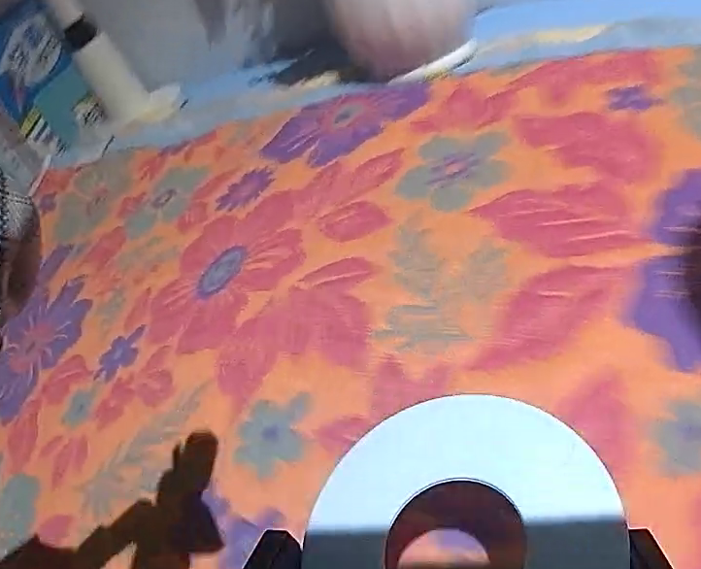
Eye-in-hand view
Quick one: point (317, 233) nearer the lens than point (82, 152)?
Yes
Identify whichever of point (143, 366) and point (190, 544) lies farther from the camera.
The more distant is point (143, 366).
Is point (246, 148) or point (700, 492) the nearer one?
Closer: point (700, 492)
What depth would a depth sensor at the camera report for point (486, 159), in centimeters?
Somewhere near 28.2 centimeters.
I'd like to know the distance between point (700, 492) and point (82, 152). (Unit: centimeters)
roughly 58.9 centimeters
